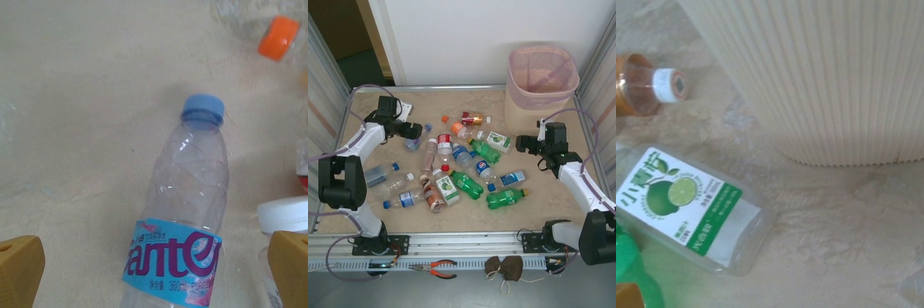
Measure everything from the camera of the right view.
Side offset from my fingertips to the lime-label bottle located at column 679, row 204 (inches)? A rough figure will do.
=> 3 inches left
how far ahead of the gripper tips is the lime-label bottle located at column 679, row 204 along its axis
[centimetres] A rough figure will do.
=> 12 centimetres
